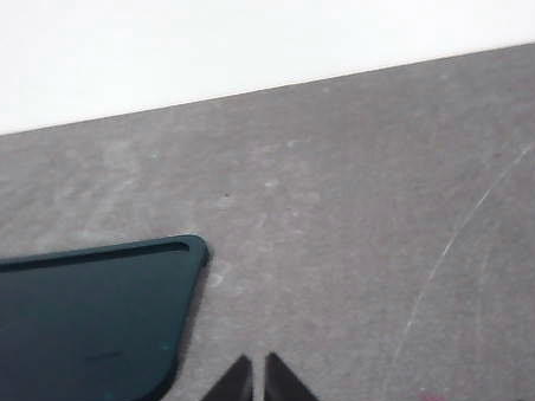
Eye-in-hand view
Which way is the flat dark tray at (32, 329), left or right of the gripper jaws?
left
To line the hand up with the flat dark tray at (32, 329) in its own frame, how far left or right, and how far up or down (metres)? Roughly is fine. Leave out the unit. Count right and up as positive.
[-0.15, -0.11]
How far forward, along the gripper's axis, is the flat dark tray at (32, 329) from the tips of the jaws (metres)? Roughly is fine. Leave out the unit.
0.21
